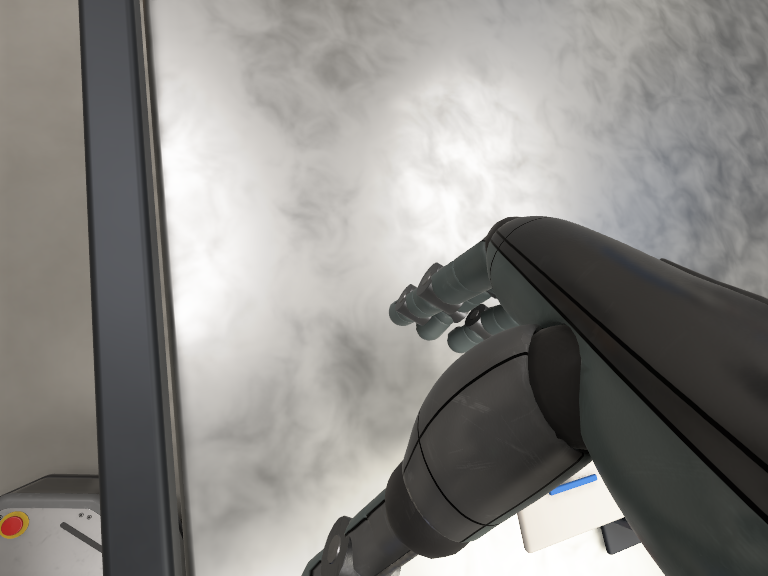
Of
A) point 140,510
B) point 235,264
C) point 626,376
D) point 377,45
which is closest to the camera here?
point 626,376

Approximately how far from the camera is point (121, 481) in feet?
1.073

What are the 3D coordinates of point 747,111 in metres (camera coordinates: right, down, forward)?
(0.713, -0.346, 0.794)

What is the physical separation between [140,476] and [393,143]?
450 mm

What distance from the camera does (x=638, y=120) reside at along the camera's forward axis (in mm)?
689

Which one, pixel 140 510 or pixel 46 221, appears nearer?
pixel 140 510

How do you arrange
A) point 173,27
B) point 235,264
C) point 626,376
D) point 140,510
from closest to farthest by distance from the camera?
point 626,376 < point 140,510 < point 235,264 < point 173,27

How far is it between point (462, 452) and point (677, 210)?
762 mm

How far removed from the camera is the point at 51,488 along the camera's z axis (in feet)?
2.815

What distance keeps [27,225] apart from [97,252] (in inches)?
41.93

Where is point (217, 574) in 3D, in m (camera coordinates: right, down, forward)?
(-0.152, 0.262, 0.370)

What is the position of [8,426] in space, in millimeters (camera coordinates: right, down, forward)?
(-939, 346, 1011)

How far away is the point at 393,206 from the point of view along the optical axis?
1.671 ft

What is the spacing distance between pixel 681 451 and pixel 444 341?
1.434 feet

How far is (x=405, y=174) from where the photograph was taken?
0.525m

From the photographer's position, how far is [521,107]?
613 mm

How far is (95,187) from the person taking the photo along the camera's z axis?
36.9 centimetres

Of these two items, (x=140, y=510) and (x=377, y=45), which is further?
(x=377, y=45)

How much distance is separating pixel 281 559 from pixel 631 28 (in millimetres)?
983

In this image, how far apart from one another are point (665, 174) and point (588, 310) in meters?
0.763

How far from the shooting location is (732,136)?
2.495ft

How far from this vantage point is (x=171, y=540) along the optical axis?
0.333m

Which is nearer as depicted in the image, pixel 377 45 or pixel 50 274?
pixel 377 45
